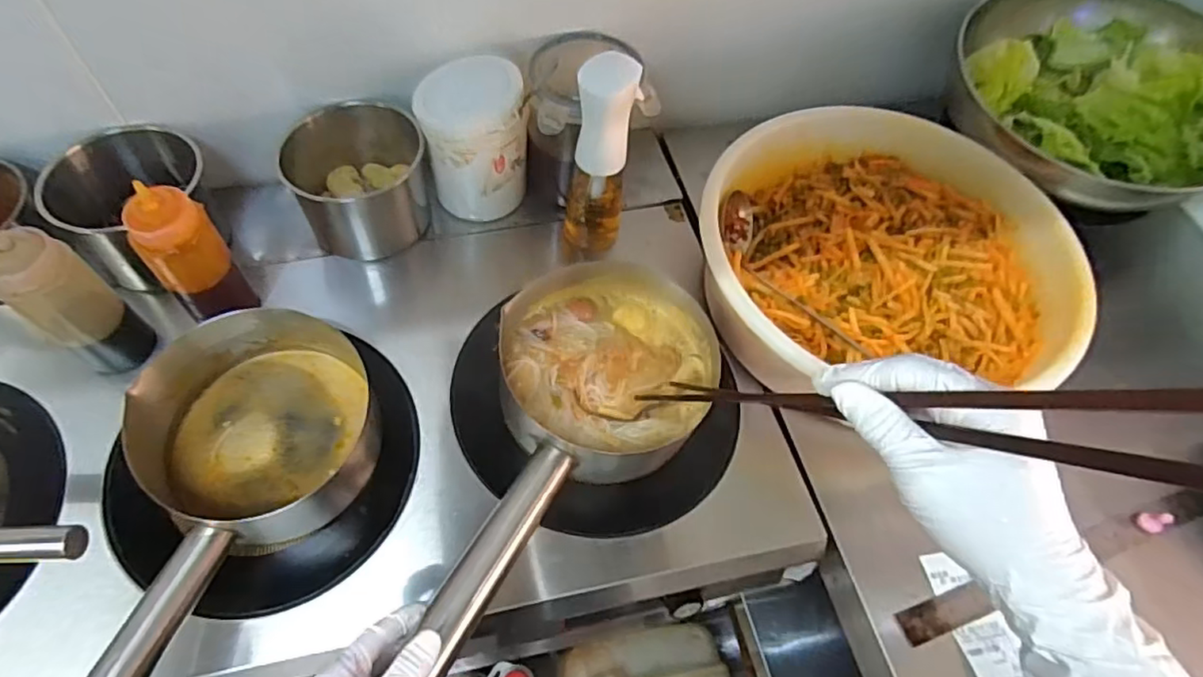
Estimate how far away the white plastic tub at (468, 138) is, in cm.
69.7
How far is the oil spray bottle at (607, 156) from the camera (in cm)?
63.9
